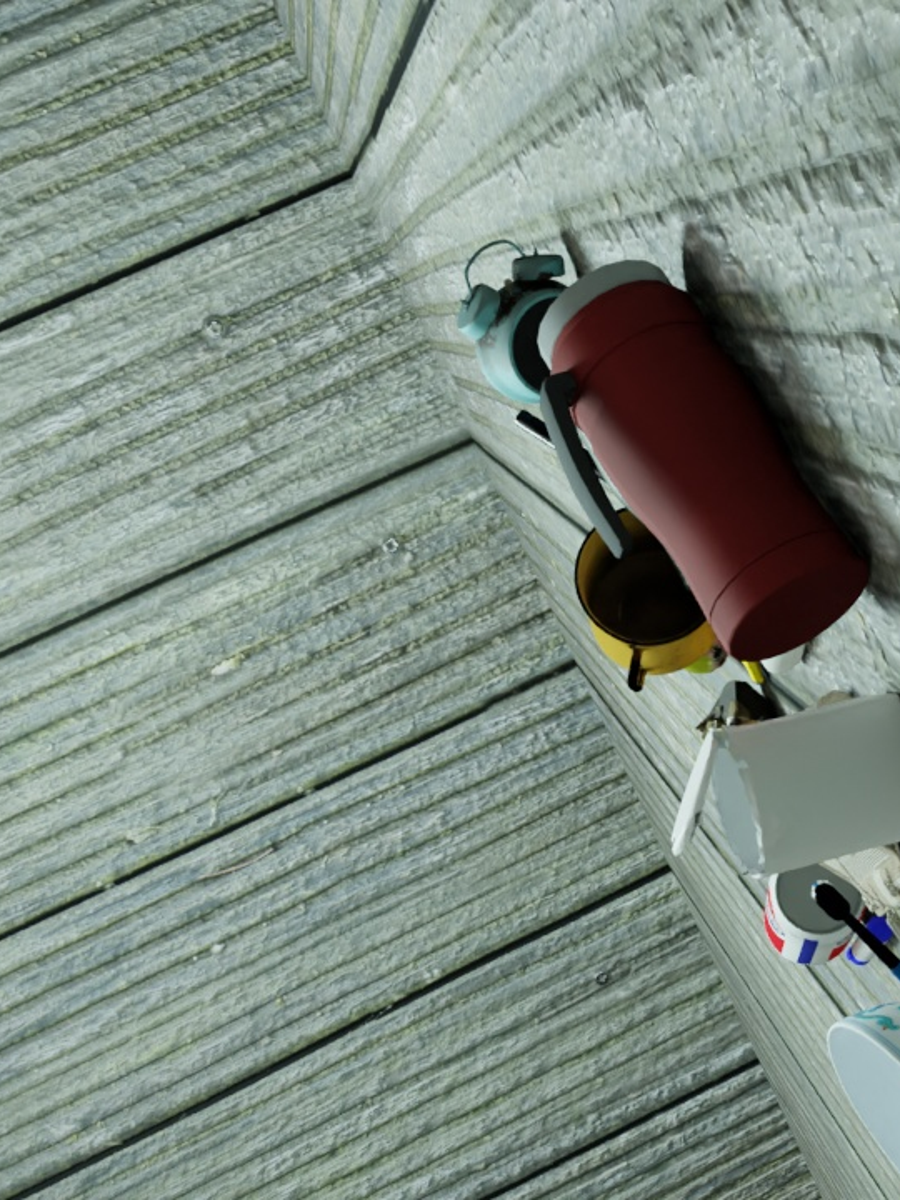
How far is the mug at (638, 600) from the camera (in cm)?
106.0
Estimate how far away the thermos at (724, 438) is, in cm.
73.9
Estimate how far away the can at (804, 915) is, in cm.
112.3
